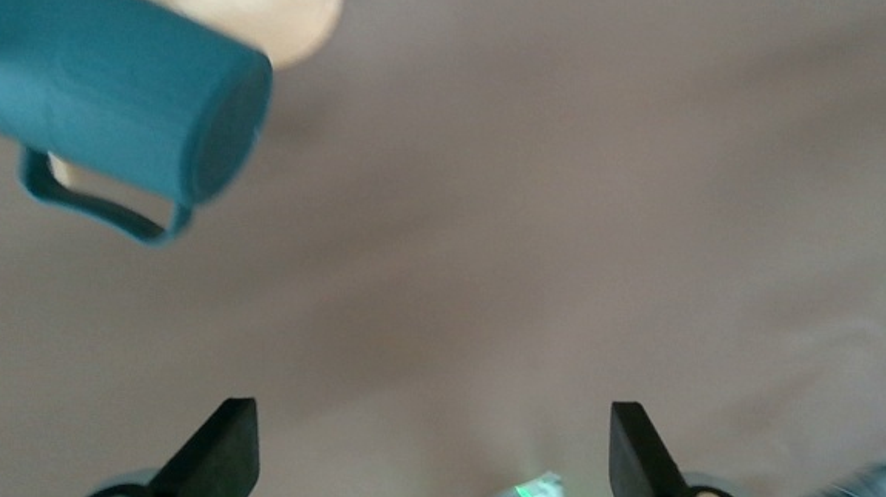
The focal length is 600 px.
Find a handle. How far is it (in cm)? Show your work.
Position in the image: (36, 177)
Edge pixels: (18, 169), (181, 231)
Size in the image = sqrt((181 - 18)**2 + (231 - 169)**2) = 174 px
True size ~ 8.4 cm
Distance from the camera = focal length * true size / size in the image = 600 * 8.4 / 174 = 29.0 cm
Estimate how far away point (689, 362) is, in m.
0.743
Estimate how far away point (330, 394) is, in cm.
60.0
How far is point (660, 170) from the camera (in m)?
0.643
